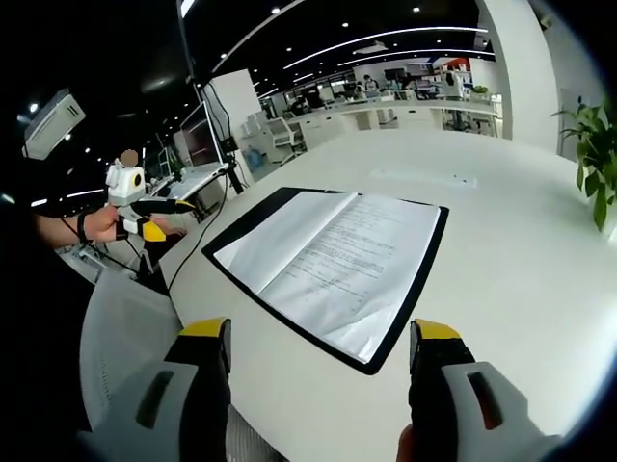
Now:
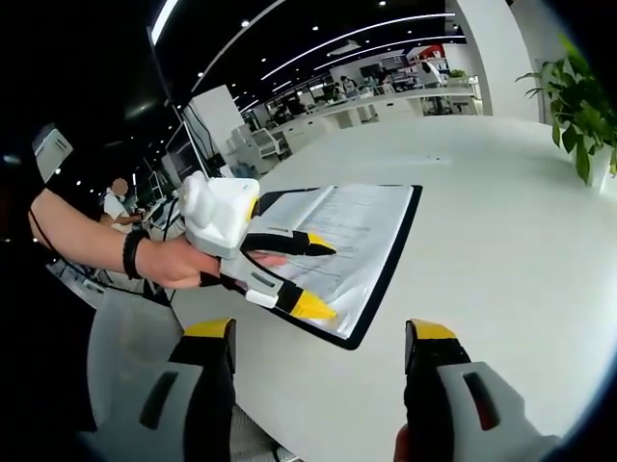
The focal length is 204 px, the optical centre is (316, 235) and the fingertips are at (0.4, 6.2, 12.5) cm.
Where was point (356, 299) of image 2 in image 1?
[378, 324]
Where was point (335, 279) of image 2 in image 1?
[358, 299]
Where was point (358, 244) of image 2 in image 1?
[383, 263]
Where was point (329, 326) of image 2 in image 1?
[348, 349]
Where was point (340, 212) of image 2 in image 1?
[365, 224]
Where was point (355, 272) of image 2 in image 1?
[379, 294]
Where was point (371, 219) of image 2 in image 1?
[397, 238]
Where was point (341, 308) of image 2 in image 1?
[363, 331]
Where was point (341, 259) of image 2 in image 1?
[365, 277]
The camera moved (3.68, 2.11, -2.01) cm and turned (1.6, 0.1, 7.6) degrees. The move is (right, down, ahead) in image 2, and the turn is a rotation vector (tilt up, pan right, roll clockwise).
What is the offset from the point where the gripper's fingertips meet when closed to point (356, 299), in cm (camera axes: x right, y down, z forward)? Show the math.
In image 1: (378, 324)
Lens distortion: too large to triangulate
Depth by eye ≈ 22.0 cm
Right of the camera ≈ 4.5 cm
Down from the camera ≈ 7.4 cm
Offset = (right, down, depth) - fingertips = (4.5, 7.4, 22.0) - (0.4, 6.2, 12.5) = (4.1, 1.2, 9.5) cm
If I closed now, would that point be between the fingertips? no
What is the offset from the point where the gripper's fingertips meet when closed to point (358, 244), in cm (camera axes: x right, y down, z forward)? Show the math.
In image 1: (383, 263)
Lens distortion: too large to triangulate
Depth by eye ≈ 29.2 cm
Right of the camera = (x - centre x) × depth / focal length = (358 - 316) × 29.2 / 204 = 6.0 cm
Down from the camera = (y - centre y) × depth / focal length = (244 - 235) × 29.2 / 204 = 1.3 cm
Offset = (right, down, depth) - fingertips = (6.0, 1.3, 29.2) - (0.4, 6.2, 12.5) = (5.6, -4.9, 16.7) cm
If I closed now, would that point be between the fingertips? no
